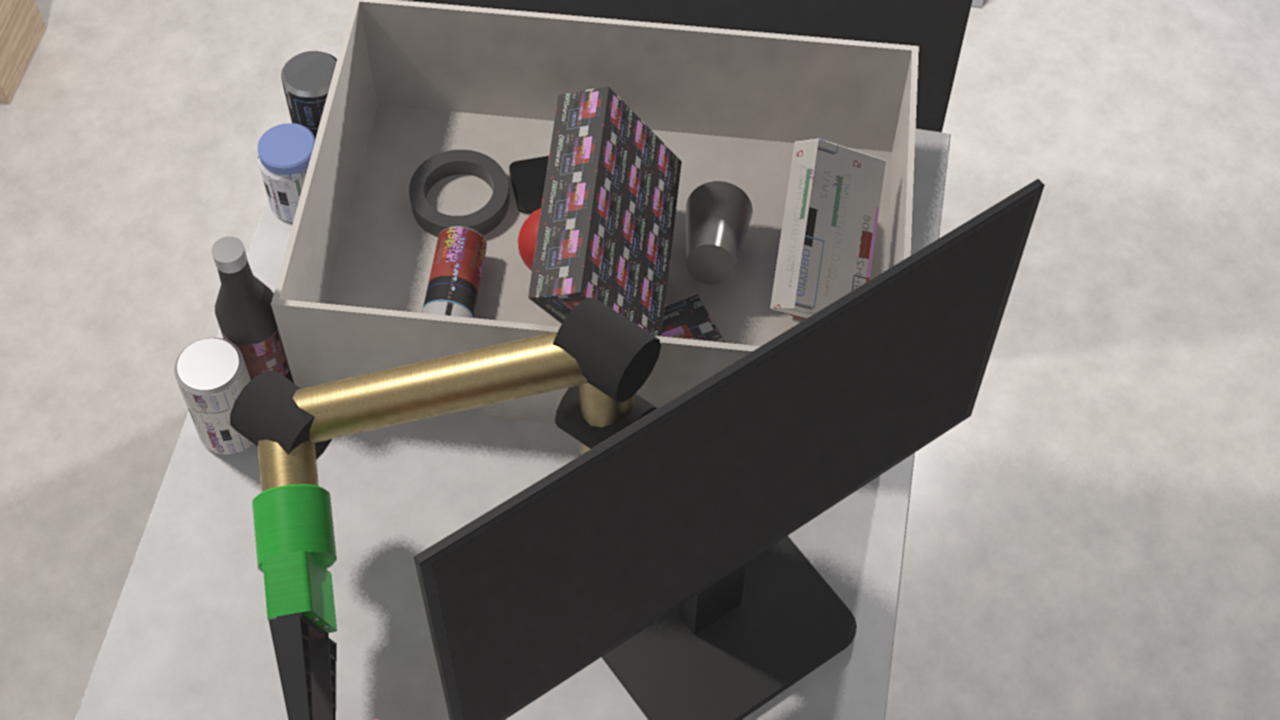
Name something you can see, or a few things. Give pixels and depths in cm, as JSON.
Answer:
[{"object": "jar", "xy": [285, 166], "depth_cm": 187.4}]

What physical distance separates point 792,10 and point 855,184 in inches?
20.51

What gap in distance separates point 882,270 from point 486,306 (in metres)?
0.426

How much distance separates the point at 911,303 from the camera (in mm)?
1396

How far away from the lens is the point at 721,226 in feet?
6.065

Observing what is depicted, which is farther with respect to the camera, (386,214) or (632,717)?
(386,214)

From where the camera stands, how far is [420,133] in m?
2.022

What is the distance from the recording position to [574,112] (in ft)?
5.802

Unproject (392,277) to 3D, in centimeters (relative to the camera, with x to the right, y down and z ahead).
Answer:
(-26.5, -8.8, 191.4)

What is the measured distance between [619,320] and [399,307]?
445 millimetres

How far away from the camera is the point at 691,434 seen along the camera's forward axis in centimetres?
132.2

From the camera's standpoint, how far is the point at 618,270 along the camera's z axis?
1747 mm

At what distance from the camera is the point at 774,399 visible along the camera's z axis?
1.369 metres

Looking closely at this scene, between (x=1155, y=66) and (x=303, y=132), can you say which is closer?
(x=303, y=132)

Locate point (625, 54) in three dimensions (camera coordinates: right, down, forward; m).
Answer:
(-0.016, -0.329, 1.927)

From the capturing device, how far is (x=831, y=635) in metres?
1.687

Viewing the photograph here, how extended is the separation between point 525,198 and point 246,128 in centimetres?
134.3

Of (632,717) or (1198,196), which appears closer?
(632,717)
